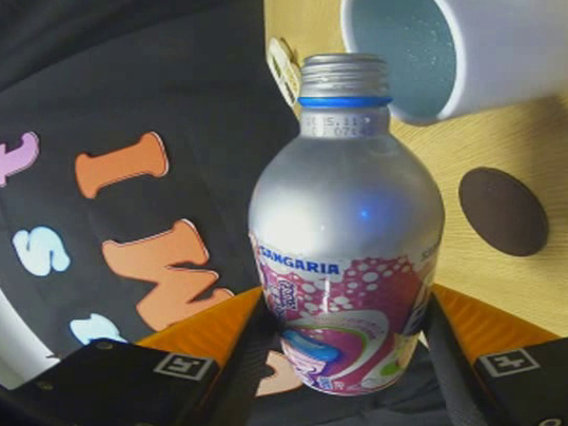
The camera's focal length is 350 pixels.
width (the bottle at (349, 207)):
0.059m
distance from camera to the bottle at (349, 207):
0.090m
